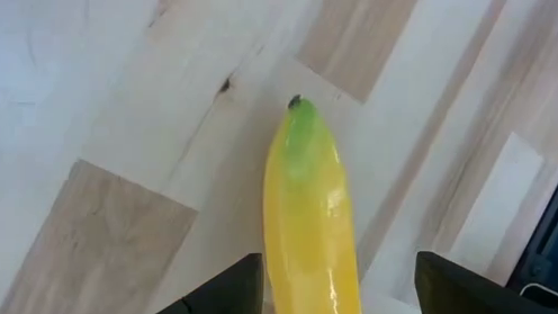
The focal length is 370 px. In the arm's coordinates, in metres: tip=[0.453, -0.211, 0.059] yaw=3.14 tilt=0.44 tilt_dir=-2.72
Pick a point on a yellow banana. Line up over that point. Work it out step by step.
Yellow banana: pixel (311, 263)
Where the gripper would land: (300, 243)
Error right in the image ≈ 0.004 m
Error up in the image ≈ -0.008 m
Image right, in the arm's axes = (cos(yaw), sin(yaw)) = (cos(3.14), sin(3.14)) = (-1.000, 0.002)
Image up, in the arm's axes = (-sin(yaw), cos(yaw)) = (-0.002, -1.000)
Move = error right · image right + error up · image up = 0.004 · (-1.000, 0.002) + (-0.008) · (-0.002, -1.000) = (-0.004, 0.008) m
Target = tip + move = (0.453, -0.211) + (-0.004, 0.008) = (0.449, -0.203) m
Length of the move = √((-0.004)² + 0.008²) = 0.009 m
Lined up before the move (within 0.02 m)? 0.009 < 0.02, so yes
